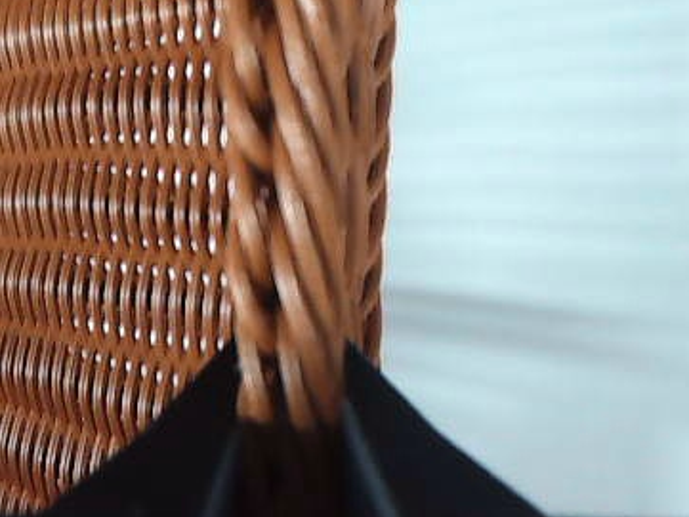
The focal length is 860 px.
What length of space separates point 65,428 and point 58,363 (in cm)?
1.5

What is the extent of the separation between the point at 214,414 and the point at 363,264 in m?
0.031

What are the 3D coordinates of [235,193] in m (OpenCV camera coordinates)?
(-0.013, -0.008, 0.104)

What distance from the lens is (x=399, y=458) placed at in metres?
0.093

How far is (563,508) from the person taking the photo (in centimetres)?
25.5

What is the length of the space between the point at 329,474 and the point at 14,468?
0.141 meters

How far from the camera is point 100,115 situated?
19.8 cm

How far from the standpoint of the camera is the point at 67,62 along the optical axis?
20.4 centimetres

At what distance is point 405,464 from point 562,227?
0.189m

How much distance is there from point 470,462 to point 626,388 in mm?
169

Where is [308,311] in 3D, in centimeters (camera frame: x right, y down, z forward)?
(-0.4, 0.6, 10.4)

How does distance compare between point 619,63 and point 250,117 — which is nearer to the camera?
point 250,117

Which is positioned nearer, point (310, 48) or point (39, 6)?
point (310, 48)

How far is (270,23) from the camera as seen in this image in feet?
0.336

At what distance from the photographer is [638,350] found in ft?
0.817

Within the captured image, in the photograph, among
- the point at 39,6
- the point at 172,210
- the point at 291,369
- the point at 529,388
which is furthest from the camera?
the point at 529,388

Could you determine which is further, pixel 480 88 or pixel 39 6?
pixel 480 88

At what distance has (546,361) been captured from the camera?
0.265 meters

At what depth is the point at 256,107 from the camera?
0.103 m

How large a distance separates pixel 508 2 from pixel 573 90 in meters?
0.043

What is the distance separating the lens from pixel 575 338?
26.0 cm

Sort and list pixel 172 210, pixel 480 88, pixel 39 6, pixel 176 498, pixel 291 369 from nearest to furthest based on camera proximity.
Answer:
pixel 176 498 < pixel 291 369 < pixel 172 210 < pixel 39 6 < pixel 480 88

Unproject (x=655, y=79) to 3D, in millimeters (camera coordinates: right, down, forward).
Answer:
(92, -54, 259)
